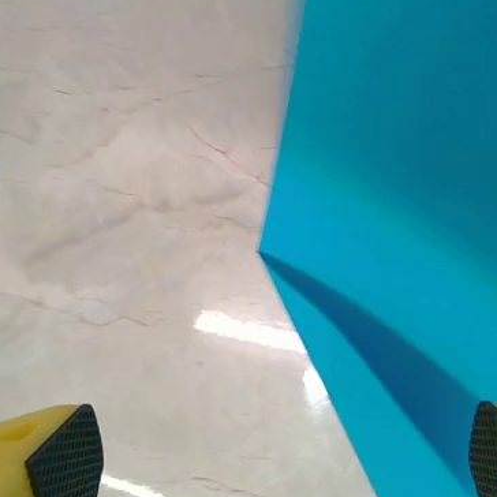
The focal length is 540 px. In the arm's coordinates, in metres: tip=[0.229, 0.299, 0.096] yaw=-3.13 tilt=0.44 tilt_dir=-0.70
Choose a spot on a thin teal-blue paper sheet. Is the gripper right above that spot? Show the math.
Thin teal-blue paper sheet: pixel (478, 236)
Where the gripper would land: (372, 291)
Gap right in the picture ≈ 0.031 m
Gap up in the picture ≈ 0.020 m
Picture right, in the arm's axes = (cos(yaw), sin(yaw)) = (cos(-3.13), sin(-3.13)) = (-1.000, -0.012)
Picture up, in the arm's axes = (-sin(yaw), cos(yaw)) = (0.012, -1.000)
Move = gap right × picture right + gap up × picture up = 0.031 × (-1.000, -0.012) + 0.020 × (0.012, -1.000) = (-0.031, -0.020) m
Goal = tip + move = (0.229, 0.299) + (-0.031, -0.020) = (0.198, 0.279) m
Distance to move = √((-0.031)² + (-0.020)²) = 0.037 m
Lined up (within 0.02 m)? 0.037 ≥ 0.02, so no
